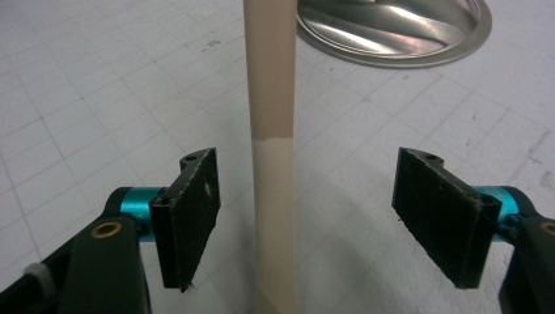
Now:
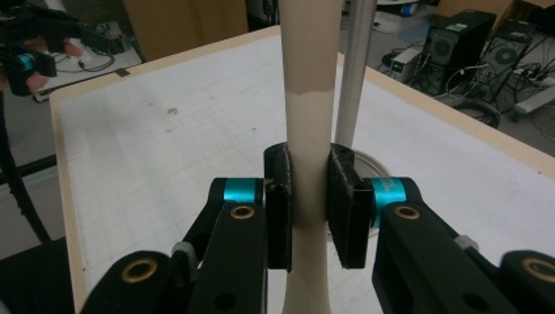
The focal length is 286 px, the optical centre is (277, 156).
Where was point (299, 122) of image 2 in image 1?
moved
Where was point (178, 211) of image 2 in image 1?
[122, 61]
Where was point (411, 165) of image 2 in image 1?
out of view
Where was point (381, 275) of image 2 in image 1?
on the gripper
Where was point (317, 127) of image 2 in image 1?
moved
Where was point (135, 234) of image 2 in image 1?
[43, 102]
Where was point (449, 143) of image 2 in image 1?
out of view
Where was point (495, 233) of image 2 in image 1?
out of view
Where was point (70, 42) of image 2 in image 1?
out of view
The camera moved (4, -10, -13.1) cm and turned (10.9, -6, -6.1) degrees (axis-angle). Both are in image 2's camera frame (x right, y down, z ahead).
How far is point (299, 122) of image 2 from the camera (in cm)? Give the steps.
Same point in image 1: it moved, so can't triangulate
Depth ~ 8.3 cm
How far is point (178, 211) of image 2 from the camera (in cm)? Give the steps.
Same point in image 1: (122, 61)
Lens distortion: small
Without the rotation = (122, 61) rotated by (-10.9, 6, 6.1) degrees = (172, 109)
Parallax in y = 109 - 211 = -102 px
Pixels from centre = 109 - 156 = -47 px
Depth = (focal length * move down - pixels from centre * move ahead) / parallax = (286 * (-10) - (-47) * (-13.1)) / (-102) = (-2860 - 615.7) / (-102) = -3475.7 / (-102) = 34.1 cm
